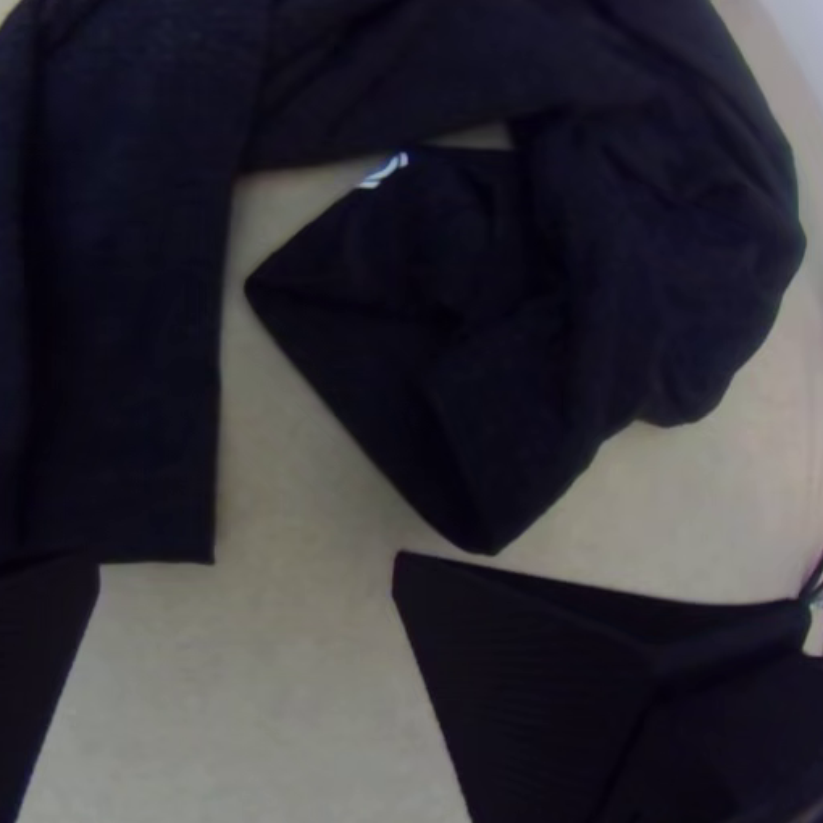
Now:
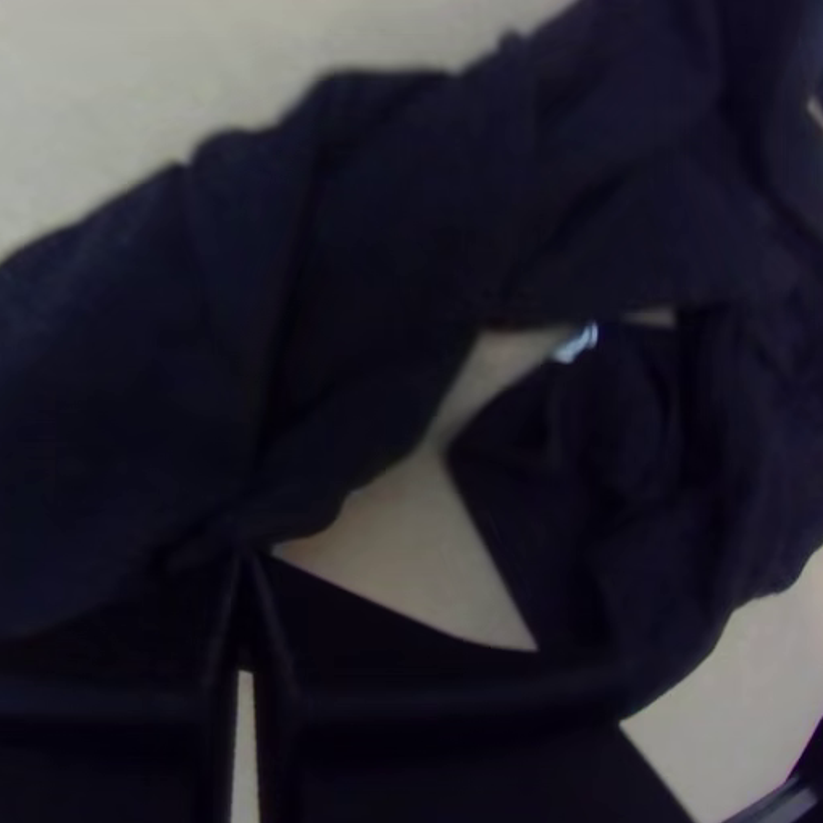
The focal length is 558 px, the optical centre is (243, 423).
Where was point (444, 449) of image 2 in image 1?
[243, 289]
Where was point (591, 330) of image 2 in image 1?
[400, 157]
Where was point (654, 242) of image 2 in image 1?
[452, 59]
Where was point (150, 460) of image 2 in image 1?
out of view
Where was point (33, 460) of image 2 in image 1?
out of view
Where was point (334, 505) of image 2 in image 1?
[131, 360]
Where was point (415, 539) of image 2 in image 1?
[229, 386]
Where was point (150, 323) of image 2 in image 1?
out of view
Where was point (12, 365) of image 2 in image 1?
out of view
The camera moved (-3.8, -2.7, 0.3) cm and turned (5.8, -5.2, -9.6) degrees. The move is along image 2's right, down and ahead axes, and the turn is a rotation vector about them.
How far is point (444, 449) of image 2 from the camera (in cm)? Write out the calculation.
Same point in image 1: (243, 289)
Lens distortion: too large to triangulate
Depth by eye ≈ 15.2 cm
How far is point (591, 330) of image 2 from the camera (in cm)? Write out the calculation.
Same point in image 1: (400, 157)
Lens distortion: too large to triangulate
Depth by eye ≈ 15.3 cm
